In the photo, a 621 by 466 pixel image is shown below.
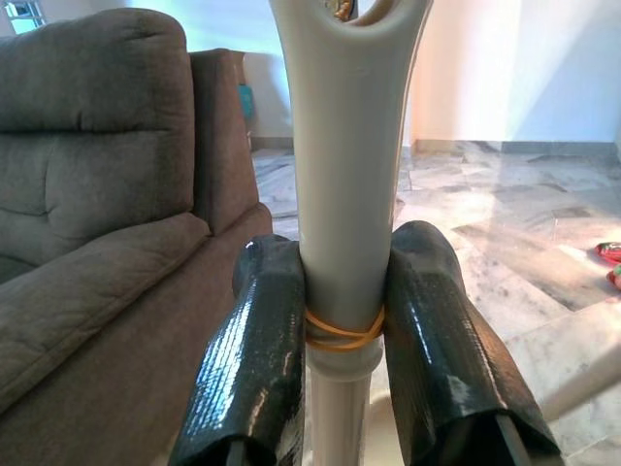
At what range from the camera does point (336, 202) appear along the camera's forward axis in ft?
0.239

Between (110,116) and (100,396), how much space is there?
53.1 centimetres

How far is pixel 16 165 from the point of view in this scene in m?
0.939

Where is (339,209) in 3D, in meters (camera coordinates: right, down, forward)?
(0.005, -0.004, 0.074)

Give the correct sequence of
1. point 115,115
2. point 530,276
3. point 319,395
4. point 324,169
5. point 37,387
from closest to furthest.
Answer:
point 324,169 → point 319,395 → point 37,387 → point 115,115 → point 530,276

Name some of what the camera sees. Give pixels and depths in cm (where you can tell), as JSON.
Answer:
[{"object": "thin orange rubber band", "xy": [342, 335]}, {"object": "glossy grey-veined marble floor", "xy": [524, 223]}, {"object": "dark brown fabric sofa", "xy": [98, 194], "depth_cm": 81.7}, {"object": "plain white wall", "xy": [524, 68]}, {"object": "pale grey plastic broom handle", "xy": [348, 165], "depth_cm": 6.9}]

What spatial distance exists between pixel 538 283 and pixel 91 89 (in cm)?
140.7

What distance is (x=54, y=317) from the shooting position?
58.0 cm

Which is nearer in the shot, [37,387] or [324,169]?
[324,169]

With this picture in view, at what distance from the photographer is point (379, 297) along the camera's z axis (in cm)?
8.7

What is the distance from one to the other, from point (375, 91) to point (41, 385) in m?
0.656

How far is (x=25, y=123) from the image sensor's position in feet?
2.940

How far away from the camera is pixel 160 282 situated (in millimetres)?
773

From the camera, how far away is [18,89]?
2.815ft

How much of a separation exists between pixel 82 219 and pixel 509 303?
1234 mm

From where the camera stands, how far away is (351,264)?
8.0cm

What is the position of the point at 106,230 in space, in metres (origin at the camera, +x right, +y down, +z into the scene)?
(-0.434, -0.003, 0.826)

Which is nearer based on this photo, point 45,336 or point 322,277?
point 322,277
